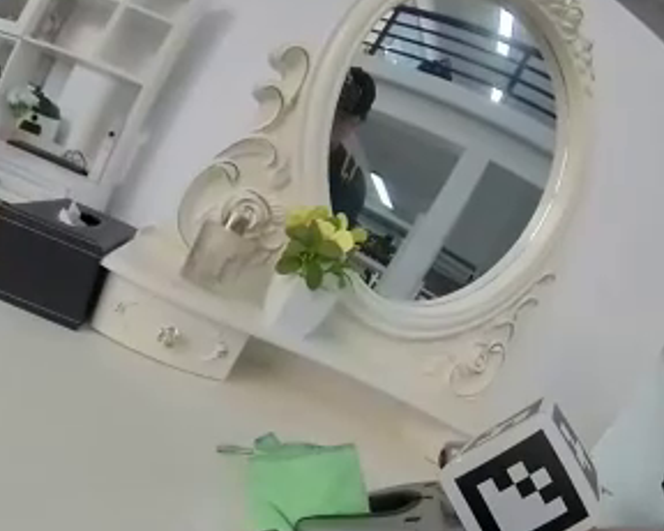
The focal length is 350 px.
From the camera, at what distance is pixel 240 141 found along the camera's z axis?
17.74 inches

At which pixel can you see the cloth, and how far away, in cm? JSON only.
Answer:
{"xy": [303, 481], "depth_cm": 22.6}

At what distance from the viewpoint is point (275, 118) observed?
0.46 meters

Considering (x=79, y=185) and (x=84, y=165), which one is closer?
(x=79, y=185)

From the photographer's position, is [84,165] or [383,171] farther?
[383,171]

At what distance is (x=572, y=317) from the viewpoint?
0.71 meters

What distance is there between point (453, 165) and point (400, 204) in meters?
0.58

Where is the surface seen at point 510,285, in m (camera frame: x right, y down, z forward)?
(0.336, 0.025, 0.644)

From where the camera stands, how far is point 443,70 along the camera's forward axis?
344.8 centimetres

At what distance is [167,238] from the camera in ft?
1.43

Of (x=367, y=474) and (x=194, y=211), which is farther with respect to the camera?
(x=194, y=211)

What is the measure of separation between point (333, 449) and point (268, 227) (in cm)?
32.1

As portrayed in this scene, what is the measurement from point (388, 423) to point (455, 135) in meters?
3.12

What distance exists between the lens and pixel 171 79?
1.68 metres

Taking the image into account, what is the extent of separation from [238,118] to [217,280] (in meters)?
1.40

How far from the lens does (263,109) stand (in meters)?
0.46

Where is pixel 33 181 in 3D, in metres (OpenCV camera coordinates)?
(-1.103, -0.399, 1.077)

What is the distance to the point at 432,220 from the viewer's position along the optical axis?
3.25 meters
